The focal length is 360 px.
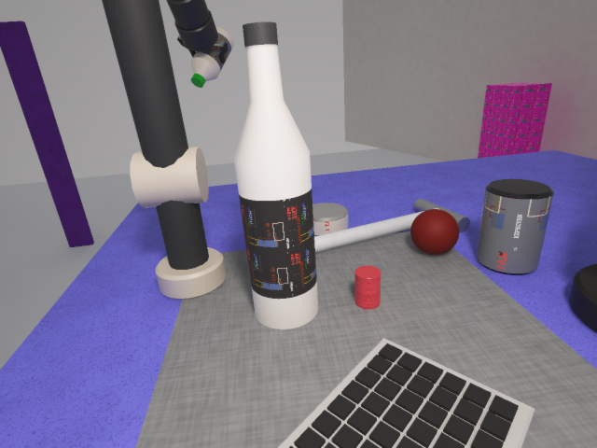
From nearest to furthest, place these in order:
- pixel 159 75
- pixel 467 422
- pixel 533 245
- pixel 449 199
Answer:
pixel 467 422, pixel 159 75, pixel 533 245, pixel 449 199

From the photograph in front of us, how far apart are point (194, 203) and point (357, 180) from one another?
0.550 meters

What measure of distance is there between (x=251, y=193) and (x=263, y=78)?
0.104m

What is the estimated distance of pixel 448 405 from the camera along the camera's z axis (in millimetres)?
276

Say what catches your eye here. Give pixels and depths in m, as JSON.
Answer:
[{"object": "cylinder", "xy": [367, 287], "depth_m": 0.408}, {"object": "can", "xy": [329, 217], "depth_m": 0.601}, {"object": "bottle", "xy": [210, 61], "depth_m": 0.819}]

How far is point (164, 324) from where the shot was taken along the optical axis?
42.1 centimetres

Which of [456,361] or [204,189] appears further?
[204,189]

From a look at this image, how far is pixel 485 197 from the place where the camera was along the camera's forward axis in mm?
468

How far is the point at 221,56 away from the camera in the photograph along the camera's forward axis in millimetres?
822

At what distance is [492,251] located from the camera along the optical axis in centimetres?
46.8

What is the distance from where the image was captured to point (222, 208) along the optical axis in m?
0.787

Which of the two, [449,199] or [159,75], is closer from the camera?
[159,75]

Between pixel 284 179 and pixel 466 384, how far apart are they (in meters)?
0.233

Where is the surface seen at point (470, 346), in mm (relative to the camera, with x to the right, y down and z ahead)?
(169, 121, 355)

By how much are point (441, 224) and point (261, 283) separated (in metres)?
0.268

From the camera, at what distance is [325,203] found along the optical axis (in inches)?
26.19

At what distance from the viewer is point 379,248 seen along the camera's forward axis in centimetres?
56.1

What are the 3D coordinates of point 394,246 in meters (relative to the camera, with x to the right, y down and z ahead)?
(0.149, 0.036, 0.563)
